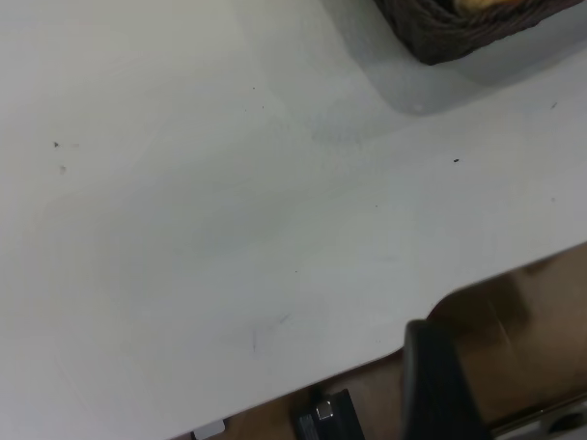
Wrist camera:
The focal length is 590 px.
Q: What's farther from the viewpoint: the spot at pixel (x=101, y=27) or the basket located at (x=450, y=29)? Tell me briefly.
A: That's the spot at pixel (x=101, y=27).
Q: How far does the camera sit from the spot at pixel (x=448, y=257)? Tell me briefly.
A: The depth is 42.5 cm.
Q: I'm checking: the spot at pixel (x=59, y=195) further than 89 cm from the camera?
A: No
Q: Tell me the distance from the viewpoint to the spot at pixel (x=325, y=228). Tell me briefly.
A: 43.3 cm from the camera.
